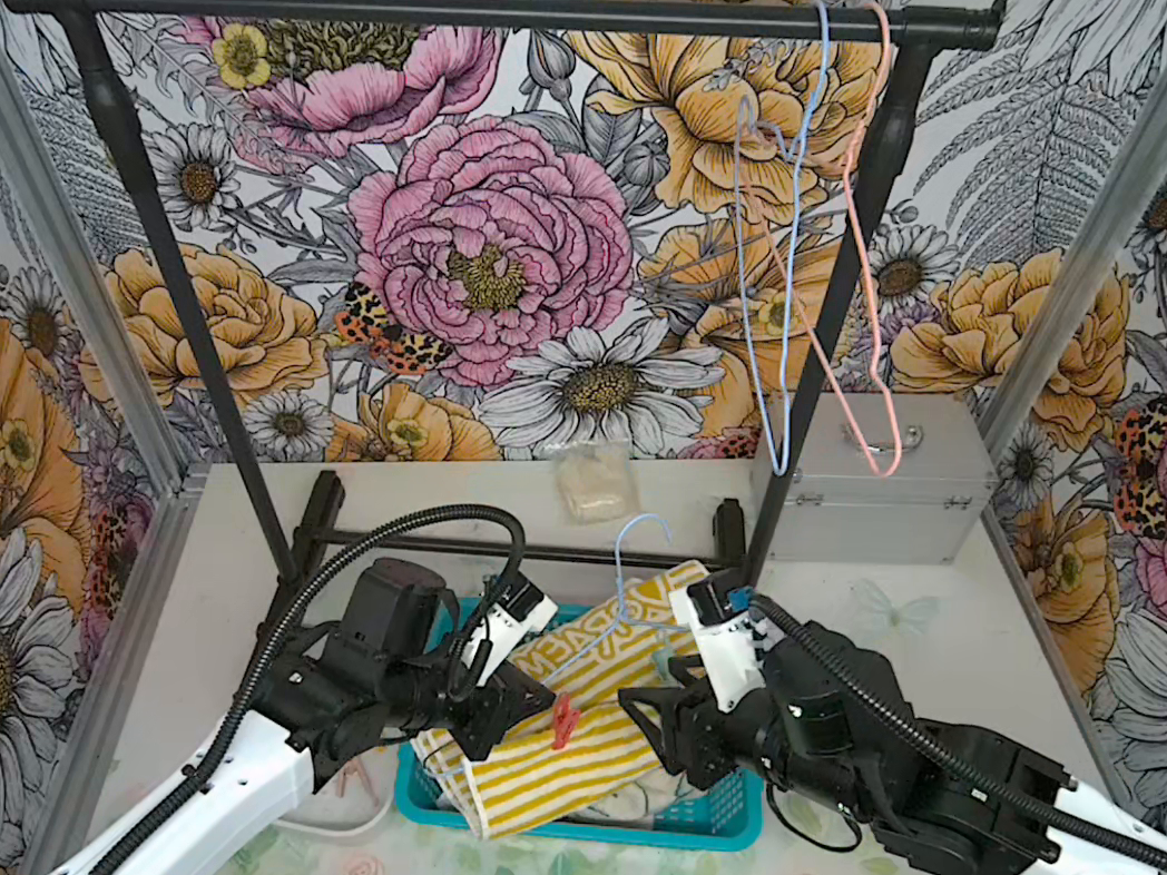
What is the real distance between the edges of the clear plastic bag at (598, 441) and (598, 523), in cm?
13.6
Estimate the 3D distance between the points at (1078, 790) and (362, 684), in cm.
44.8
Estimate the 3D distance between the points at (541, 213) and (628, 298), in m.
0.16
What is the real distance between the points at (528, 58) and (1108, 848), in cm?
82.9
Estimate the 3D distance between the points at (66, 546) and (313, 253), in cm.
45.8
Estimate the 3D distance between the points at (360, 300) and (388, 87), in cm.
26.2
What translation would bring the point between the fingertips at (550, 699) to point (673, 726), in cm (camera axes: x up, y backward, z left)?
1.1, 16.5, -8.4
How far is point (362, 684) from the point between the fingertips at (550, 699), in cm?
21.2
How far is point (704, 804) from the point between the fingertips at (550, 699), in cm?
25.9
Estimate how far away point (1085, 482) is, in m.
1.04
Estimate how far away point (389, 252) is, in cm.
101.0
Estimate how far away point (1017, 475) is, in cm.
119.2
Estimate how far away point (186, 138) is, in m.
0.91
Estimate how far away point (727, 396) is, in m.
1.18
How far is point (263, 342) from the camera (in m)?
1.11
